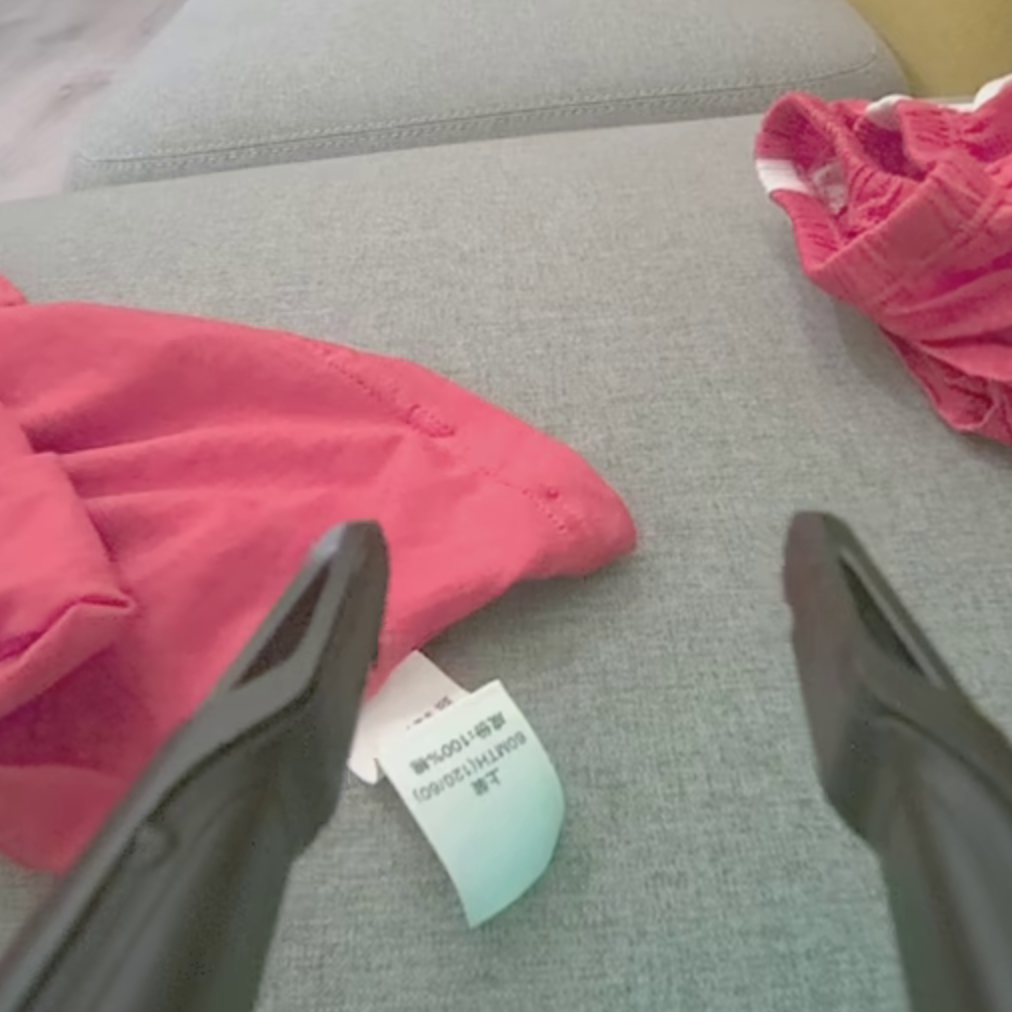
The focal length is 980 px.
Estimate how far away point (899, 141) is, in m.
0.300
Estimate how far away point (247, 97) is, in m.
0.602
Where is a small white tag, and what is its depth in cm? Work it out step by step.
Location: (467, 767)
Edges: (437, 712), (533, 885)
Apparent span = √((533 − 437)² + (885 − 712)²) = 198 px
Real span ≈ 3.2 cm
Distance = focal length × real span / apparent span = 980 × 3.2 / 198 = 15.8 cm
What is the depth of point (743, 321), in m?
0.280
